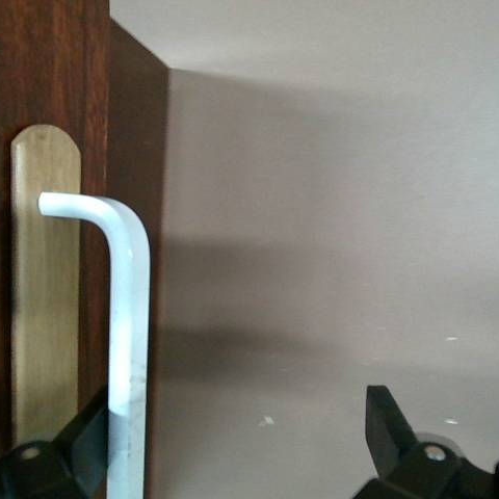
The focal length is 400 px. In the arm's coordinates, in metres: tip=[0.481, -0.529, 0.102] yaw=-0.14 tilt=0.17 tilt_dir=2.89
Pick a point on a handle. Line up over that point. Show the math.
Handle: at (115, 218)
Where the gripper would land: (285, 334)
Error right in the picture ≈ -0.029 m
Error up in the picture ≈ 0.076 m
Picture right, in the arm's axes = (cos(yaw), sin(yaw)) = (cos(-0.14), sin(-0.14)) = (0.990, -0.140)
Picture up, in the arm's axes = (-sin(yaw), cos(yaw)) = (0.140, 0.990)
Move = error right × picture right + error up × picture up = -0.029 × (0.990, -0.140) + 0.076 × (0.140, 0.990) = (-0.018, 0.079) m
New position = tip + move = (0.481, -0.529) + (-0.018, 0.079) = (0.463, -0.450) m
Length of the move = √((-0.018)² + 0.079²) = 0.081 m
Already lined up (within 0.02 m)? 0.081 ≥ 0.02, so no
